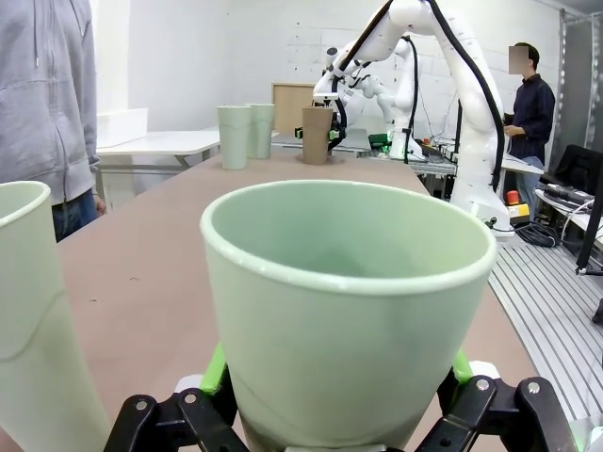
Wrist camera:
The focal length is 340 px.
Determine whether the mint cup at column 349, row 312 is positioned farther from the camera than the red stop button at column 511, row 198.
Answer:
no
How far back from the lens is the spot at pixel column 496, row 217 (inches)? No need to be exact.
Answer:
The spot at pixel column 496, row 217 sits about 34 inches away.
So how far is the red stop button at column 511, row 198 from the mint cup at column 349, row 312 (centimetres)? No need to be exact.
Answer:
Close to 110 centimetres.
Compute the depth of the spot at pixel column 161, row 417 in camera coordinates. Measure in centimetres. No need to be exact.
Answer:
The camera is 9 centimetres from the spot at pixel column 161, row 417.
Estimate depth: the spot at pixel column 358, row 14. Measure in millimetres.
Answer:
That's 3044 millimetres.
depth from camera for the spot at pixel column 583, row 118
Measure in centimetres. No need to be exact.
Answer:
Roughly 246 centimetres.
